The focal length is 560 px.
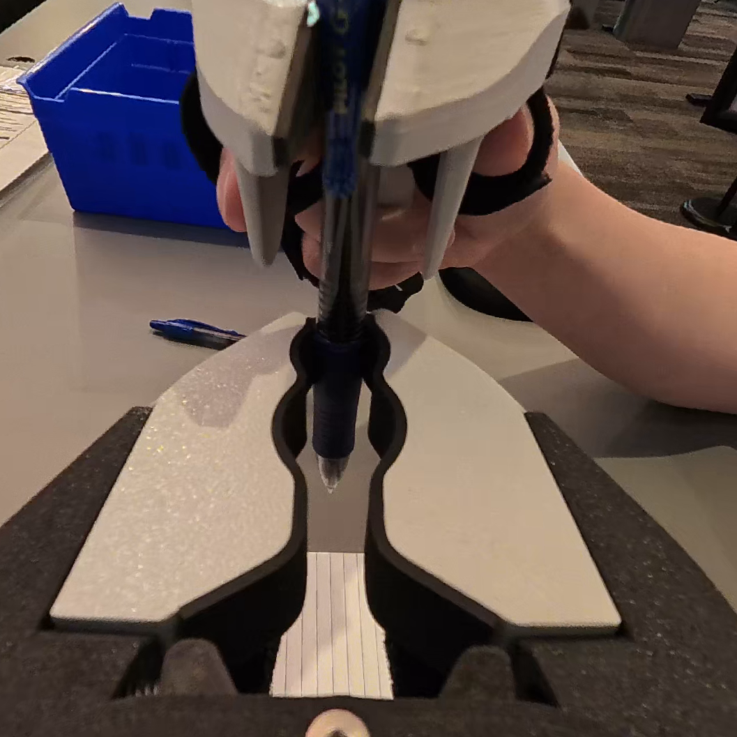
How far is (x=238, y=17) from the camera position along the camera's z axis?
7.7cm

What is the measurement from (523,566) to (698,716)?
21 mm

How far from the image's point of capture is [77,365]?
32.9 cm

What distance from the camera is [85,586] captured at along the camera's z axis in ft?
0.215

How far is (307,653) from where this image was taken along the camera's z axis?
0.785ft

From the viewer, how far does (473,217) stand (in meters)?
0.189

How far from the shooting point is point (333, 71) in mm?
79

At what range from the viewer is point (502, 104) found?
8.2 cm

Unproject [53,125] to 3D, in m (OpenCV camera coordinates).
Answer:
(-0.221, -0.171, 0.376)

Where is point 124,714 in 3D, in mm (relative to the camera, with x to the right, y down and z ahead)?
(-22, 31, 51)

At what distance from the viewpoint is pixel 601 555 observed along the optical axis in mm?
74

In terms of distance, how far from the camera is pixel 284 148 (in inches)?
2.67

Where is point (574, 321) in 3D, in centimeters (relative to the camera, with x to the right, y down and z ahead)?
(10.9, -2.6, 30.4)
